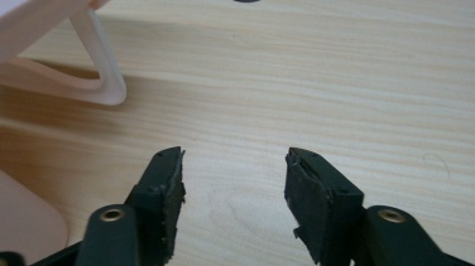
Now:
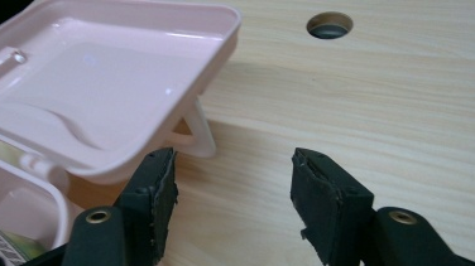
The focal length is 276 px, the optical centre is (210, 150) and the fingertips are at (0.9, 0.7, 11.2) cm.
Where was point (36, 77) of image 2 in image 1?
out of view
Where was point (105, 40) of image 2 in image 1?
out of view
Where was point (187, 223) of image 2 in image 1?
[97, 178]
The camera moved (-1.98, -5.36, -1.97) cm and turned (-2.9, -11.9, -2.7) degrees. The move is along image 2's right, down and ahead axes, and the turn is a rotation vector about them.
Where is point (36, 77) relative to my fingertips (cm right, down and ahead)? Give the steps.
Match in image 1: out of view, so can't triangulate
Estimated depth ≈ 23.5 cm
Right of the camera ≈ -15.0 cm
Down from the camera ≈ -6.3 cm
From the fingertips = (right, down, depth) - fingertips = (-15.0, -6.3, 23.5) - (0.9, 0.7, 11.2) = (-15.9, -7.0, 12.3) cm
Between the fingers? no
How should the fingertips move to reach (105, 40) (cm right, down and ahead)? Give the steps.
Match in image 1: out of view, so can't triangulate
Estimated depth ≈ 24.5 cm
Right of the camera ≈ -9.4 cm
Down from the camera ≈ -9.9 cm
From the fingertips = (right, down, depth) - fingertips = (-9.4, -9.9, 24.5) - (0.9, 0.7, 11.2) = (-10.3, -10.6, 13.3) cm
Between the fingers? no
